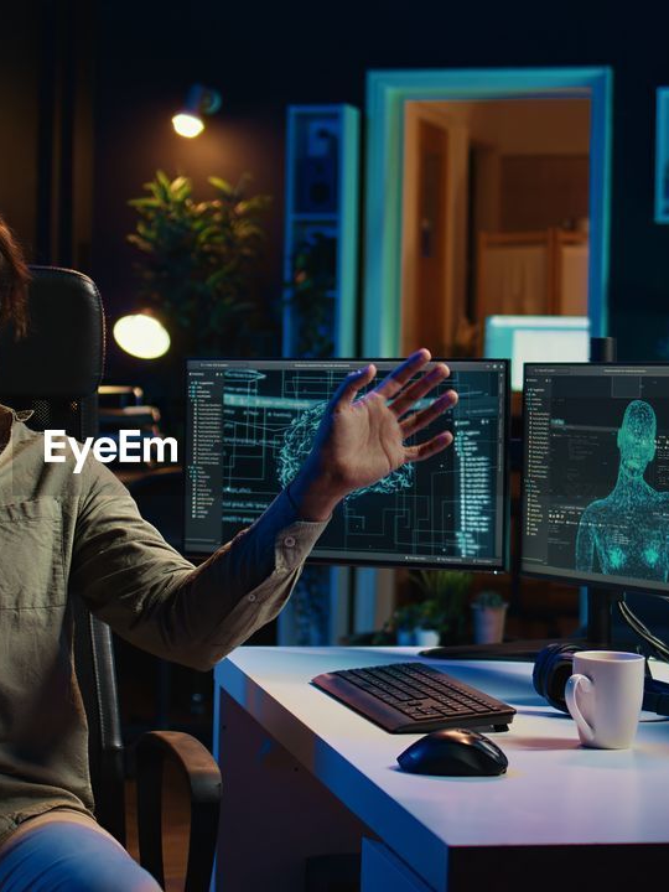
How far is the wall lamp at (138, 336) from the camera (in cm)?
481.6
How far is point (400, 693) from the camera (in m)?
1.822
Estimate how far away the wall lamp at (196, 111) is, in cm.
528.9
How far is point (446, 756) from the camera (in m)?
1.516
